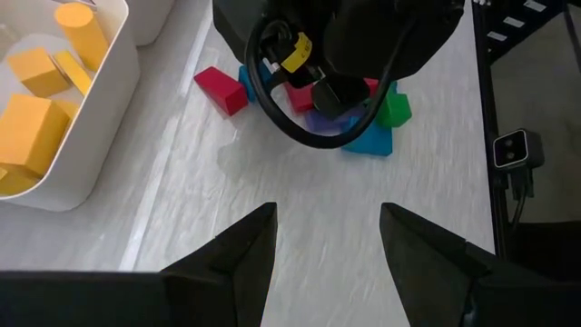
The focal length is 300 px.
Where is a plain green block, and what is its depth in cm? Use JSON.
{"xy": [394, 114], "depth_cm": 33.4}
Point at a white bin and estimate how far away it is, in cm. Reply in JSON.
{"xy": [64, 189], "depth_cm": 22.4}
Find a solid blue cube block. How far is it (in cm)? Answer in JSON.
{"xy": [374, 143], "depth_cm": 34.6}
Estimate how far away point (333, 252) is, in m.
0.309
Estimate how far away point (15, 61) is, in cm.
26.6
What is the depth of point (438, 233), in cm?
7.6
